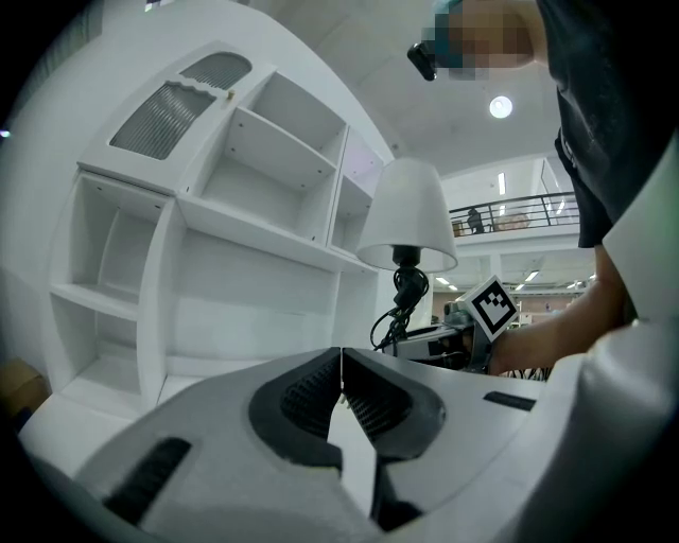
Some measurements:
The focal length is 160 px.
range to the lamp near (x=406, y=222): 0.19 meters.
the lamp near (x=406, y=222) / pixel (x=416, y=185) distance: 0.07 meters.
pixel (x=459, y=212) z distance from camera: 3.58 meters.
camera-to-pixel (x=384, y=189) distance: 0.23 meters.
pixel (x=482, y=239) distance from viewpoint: 2.71 meters.
